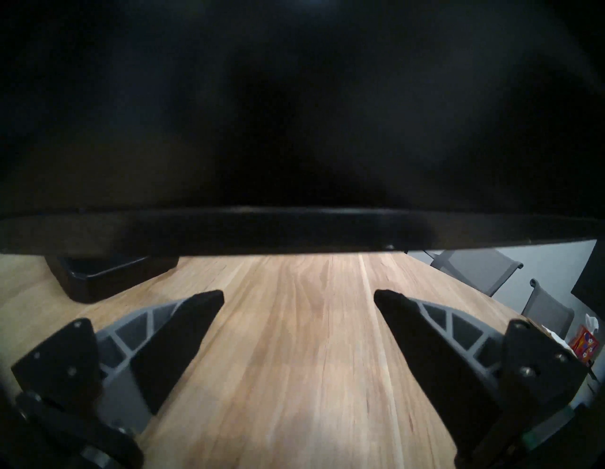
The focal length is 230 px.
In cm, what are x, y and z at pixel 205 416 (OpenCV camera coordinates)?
(-5.0, 9.5, 10.4)

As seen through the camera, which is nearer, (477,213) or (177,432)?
(477,213)

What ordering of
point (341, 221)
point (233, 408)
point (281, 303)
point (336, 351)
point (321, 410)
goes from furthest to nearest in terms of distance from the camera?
point (281, 303), point (336, 351), point (321, 410), point (233, 408), point (341, 221)

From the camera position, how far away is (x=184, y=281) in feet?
0.616

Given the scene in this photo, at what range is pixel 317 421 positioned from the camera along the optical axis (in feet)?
0.416

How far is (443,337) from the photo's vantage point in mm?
63

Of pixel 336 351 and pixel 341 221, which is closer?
pixel 341 221

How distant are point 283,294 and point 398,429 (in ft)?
0.492

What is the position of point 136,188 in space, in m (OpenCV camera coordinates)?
(-0.039, -0.011, 0.050)

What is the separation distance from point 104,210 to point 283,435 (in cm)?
13.8

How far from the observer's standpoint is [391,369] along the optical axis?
0.645ft

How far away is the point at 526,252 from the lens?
6.666 feet

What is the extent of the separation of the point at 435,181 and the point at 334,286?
0.831 feet

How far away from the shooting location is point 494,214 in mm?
69

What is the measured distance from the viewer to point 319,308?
0.238m

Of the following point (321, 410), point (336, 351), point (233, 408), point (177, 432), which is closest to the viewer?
point (177, 432)

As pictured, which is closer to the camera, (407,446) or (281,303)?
(407,446)

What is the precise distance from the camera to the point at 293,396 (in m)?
0.138

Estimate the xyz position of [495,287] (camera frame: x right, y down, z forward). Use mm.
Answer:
(1020, 284, 1065)

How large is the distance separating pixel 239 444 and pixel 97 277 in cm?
12.6

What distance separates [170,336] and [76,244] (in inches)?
1.59

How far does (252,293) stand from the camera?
0.704 feet

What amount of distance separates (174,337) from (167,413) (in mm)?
65
